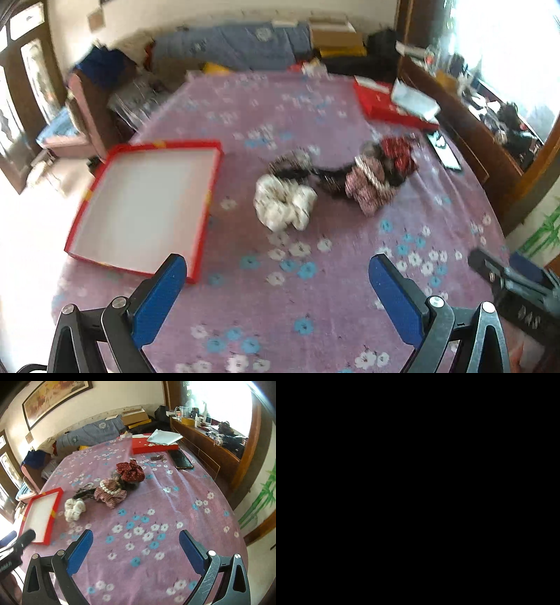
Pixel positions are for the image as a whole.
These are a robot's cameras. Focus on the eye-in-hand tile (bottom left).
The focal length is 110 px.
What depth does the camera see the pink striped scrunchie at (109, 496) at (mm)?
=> Around 291 mm.
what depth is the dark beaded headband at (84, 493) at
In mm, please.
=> About 347 mm.
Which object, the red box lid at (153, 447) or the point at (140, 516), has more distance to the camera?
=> Farther: the red box lid at (153, 447)
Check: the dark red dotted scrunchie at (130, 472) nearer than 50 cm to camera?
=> yes
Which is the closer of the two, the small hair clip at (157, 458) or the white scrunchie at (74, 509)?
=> The white scrunchie is in front.
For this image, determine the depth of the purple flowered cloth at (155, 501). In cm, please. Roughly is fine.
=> About 30 cm from the camera.
